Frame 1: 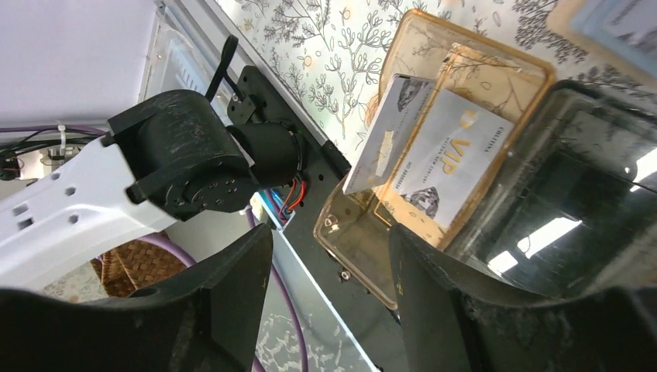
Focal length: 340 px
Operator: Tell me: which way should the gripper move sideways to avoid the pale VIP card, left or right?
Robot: Left
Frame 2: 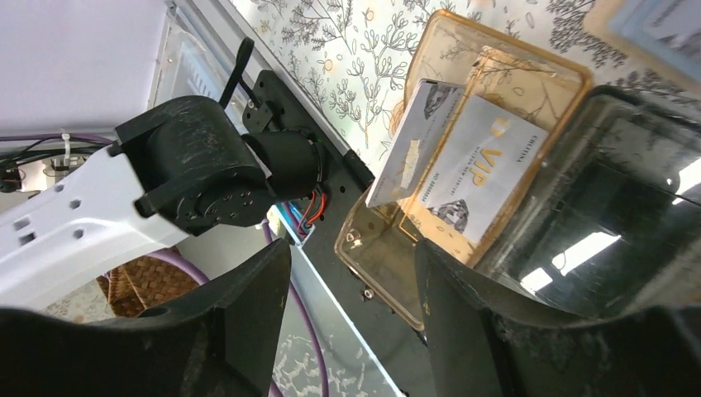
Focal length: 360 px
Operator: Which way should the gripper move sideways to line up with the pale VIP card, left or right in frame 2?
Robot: Right
